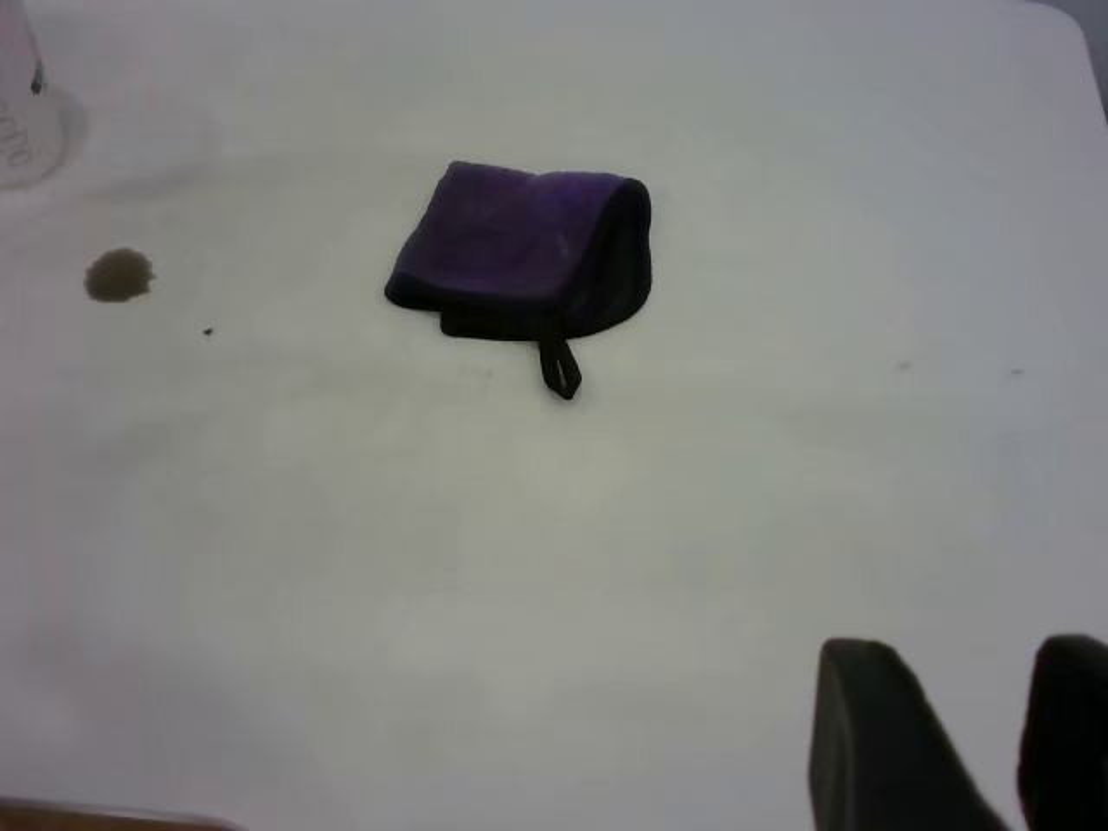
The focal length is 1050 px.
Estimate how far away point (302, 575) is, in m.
0.497
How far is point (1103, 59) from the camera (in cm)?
66.9
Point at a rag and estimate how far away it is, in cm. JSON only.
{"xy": [520, 250], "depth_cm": 58.1}
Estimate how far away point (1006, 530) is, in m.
0.506
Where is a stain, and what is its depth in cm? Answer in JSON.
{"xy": [118, 274], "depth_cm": 58.4}
